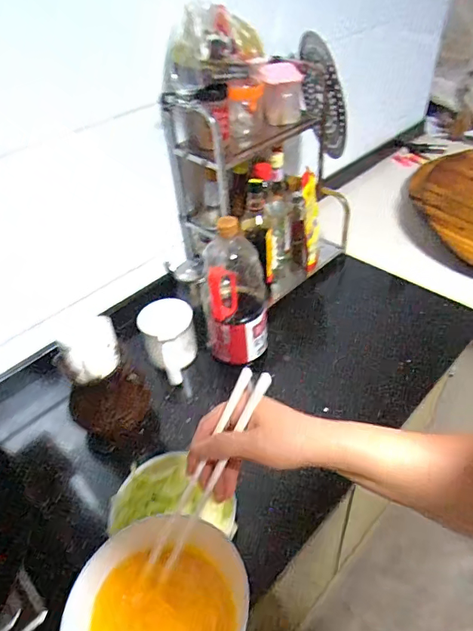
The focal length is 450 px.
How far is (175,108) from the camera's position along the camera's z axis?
2.571 ft

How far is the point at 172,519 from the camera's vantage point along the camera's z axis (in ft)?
1.409

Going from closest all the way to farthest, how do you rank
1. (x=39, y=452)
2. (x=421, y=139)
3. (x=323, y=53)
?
1. (x=323, y=53)
2. (x=39, y=452)
3. (x=421, y=139)

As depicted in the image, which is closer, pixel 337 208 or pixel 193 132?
pixel 193 132

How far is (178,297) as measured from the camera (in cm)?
89.8

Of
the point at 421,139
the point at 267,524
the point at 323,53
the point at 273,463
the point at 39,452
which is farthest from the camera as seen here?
the point at 421,139

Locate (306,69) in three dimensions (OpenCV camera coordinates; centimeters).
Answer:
(14.2, -49.8, 90.5)

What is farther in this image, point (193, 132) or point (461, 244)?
point (461, 244)

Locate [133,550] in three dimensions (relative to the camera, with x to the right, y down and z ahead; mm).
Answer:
(-96, 219, 418)

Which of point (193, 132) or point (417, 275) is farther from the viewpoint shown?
point (417, 275)

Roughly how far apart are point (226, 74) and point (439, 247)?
610 millimetres

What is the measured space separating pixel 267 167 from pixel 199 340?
0.381 m

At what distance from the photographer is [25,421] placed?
94.8 centimetres

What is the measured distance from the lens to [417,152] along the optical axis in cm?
147.1

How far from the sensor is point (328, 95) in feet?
3.001

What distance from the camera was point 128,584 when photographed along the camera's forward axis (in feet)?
1.336

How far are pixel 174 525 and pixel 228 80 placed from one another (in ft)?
2.368

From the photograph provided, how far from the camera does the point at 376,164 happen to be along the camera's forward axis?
1.426 meters

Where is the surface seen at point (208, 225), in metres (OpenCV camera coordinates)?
(-0.061, -0.193, 0.962)

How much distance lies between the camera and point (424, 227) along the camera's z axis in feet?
3.514

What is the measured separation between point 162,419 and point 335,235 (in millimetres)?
632

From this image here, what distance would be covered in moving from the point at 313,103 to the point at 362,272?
15.56 inches

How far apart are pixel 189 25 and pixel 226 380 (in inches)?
25.81
